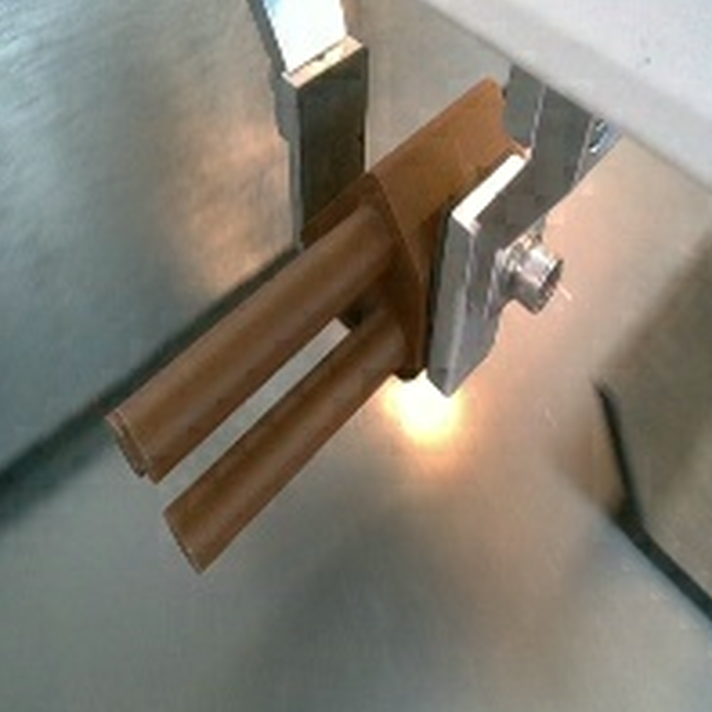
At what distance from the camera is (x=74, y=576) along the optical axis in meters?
0.17

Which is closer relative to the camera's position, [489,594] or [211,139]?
[489,594]

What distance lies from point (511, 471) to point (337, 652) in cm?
7.4

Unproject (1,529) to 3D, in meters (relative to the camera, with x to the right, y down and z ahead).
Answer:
(-0.113, 0.041, 0.175)

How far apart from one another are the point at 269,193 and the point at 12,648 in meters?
0.15

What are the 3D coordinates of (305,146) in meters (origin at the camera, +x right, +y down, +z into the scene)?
(-0.013, -0.039, 0.144)

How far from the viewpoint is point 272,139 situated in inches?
9.01

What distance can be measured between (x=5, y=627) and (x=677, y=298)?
0.712 feet

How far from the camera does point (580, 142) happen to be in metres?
0.10

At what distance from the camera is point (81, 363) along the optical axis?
189mm

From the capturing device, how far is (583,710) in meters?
0.15

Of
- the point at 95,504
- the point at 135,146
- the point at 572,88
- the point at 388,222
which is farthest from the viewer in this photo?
the point at 135,146

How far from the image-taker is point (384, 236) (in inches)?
5.03

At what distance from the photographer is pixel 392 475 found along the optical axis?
0.19 m

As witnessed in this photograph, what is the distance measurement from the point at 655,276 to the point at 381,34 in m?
0.14

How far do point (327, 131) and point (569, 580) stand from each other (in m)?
0.12

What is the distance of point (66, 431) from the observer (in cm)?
18.9

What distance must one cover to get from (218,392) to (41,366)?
10.9 centimetres

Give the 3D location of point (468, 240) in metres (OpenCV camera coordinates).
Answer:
(0.022, -0.017, 0.113)

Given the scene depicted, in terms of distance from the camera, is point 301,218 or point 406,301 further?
point 301,218

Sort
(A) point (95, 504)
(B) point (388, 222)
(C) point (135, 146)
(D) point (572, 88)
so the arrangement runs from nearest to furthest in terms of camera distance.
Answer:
(D) point (572, 88)
(B) point (388, 222)
(A) point (95, 504)
(C) point (135, 146)

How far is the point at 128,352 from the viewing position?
0.646 ft

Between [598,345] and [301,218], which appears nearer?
[301,218]
